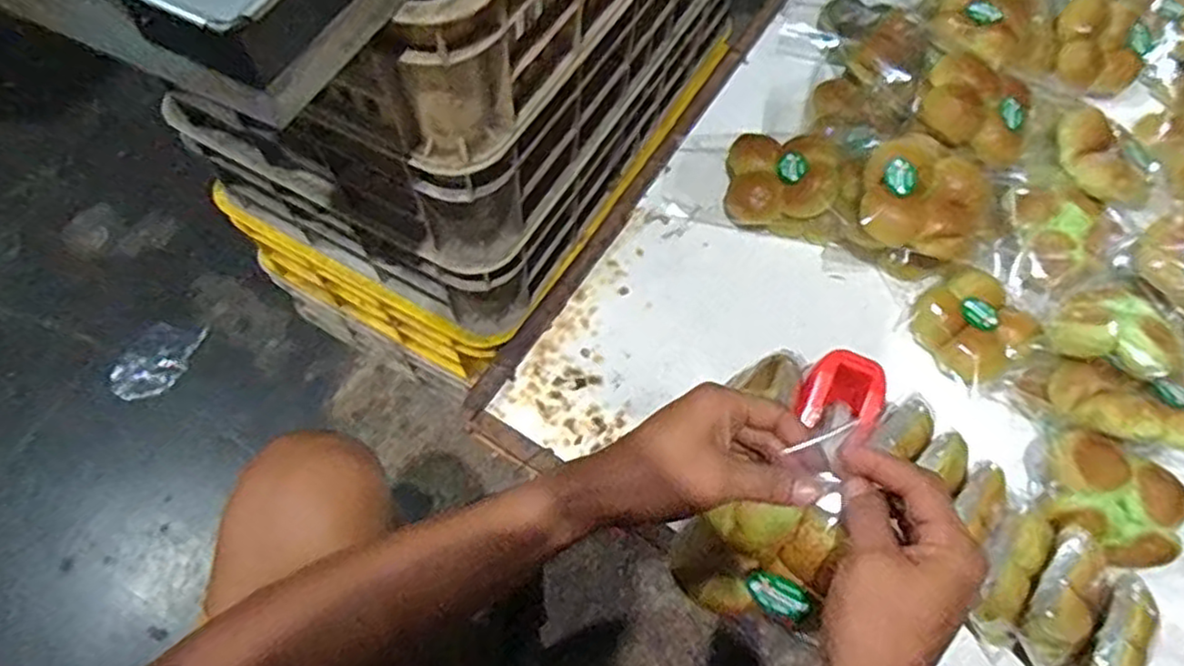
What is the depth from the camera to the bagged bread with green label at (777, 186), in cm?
78.4
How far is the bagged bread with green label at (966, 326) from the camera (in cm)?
71.7
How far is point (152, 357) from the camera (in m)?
1.00
